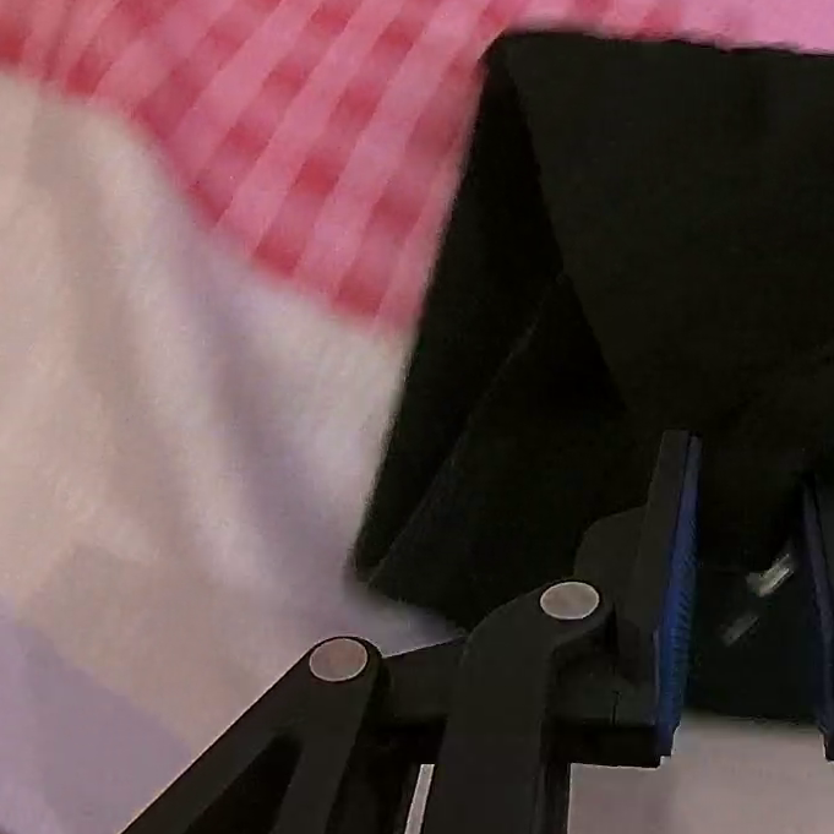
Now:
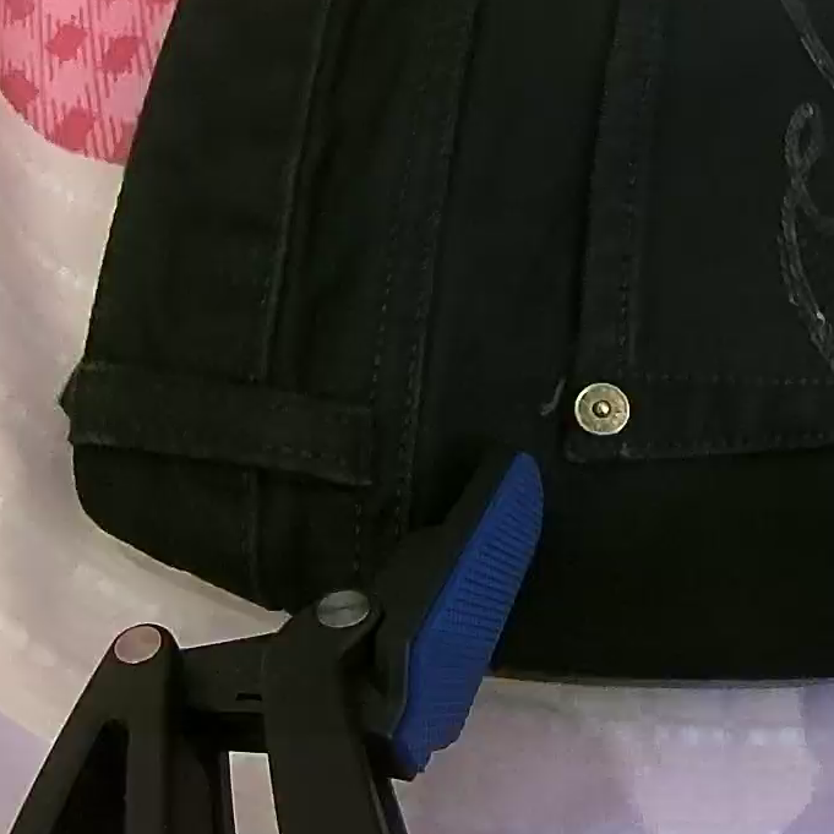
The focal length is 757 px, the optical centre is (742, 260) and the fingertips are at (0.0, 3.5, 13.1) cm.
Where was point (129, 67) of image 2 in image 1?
[337, 190]
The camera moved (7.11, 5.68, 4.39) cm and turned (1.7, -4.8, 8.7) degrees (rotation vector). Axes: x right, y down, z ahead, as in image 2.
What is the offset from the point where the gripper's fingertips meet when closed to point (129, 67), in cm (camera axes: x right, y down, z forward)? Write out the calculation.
Match in image 1: (337, 190)
Lens distortion: too large to triangulate
Estimated depth ≈ 15.3 cm
Right of the camera ≈ -17.0 cm
Down from the camera ≈ -5.3 cm
From the fingertips = (right, down, depth) − fingertips = (-17.0, -5.3, 15.3) − (0.0, 3.5, 13.1) = (-17.0, -8.8, 2.2) cm
Is that point where the fingertips would close? no
